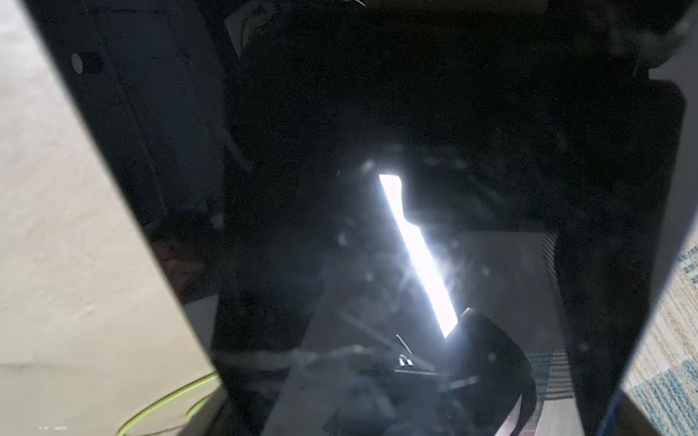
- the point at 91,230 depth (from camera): 0.12 metres
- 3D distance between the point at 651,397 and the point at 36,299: 0.56 metres
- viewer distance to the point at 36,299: 0.14 metres
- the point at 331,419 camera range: 0.10 metres
